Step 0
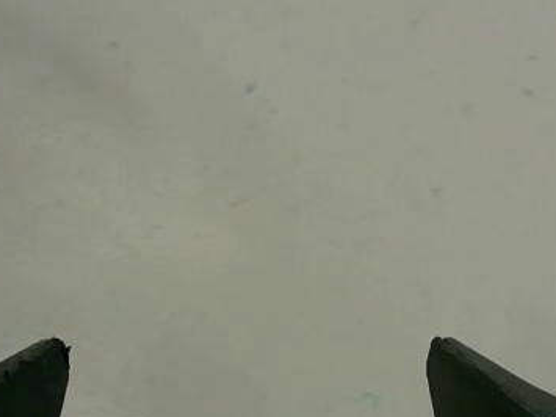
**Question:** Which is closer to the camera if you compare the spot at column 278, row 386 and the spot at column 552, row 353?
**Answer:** The spot at column 278, row 386

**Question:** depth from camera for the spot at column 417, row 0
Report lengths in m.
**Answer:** 0.406 m

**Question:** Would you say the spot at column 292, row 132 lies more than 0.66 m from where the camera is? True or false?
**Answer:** False

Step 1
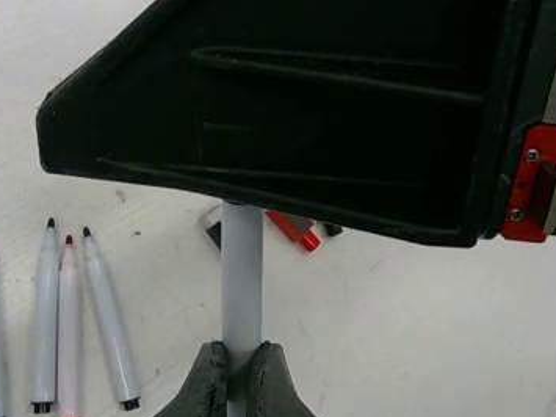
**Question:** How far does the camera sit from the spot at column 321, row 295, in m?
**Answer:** 0.340 m

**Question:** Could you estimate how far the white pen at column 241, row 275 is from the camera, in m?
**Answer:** 0.129 m

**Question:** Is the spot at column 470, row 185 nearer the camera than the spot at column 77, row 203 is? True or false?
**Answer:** True

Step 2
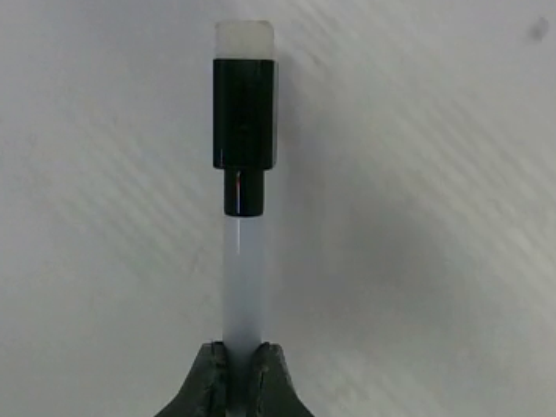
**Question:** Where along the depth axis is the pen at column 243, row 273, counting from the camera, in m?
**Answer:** 0.155 m

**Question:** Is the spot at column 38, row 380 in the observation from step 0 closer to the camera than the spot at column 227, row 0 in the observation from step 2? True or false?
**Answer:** True

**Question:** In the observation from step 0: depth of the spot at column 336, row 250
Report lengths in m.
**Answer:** 0.375 m

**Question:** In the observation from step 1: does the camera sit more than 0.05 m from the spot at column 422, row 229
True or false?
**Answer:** True

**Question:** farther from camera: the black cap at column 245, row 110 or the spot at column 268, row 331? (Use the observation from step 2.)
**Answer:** The spot at column 268, row 331

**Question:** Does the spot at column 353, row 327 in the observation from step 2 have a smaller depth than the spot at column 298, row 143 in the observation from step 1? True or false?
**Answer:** False

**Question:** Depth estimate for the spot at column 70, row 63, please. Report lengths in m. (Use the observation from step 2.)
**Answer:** 0.170 m

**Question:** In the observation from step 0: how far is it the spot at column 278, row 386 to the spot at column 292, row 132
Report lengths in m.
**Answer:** 0.149 m

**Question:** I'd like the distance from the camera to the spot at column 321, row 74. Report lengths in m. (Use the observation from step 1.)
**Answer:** 0.100 m

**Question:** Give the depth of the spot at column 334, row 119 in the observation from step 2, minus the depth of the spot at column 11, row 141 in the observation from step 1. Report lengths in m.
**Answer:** -0.128 m

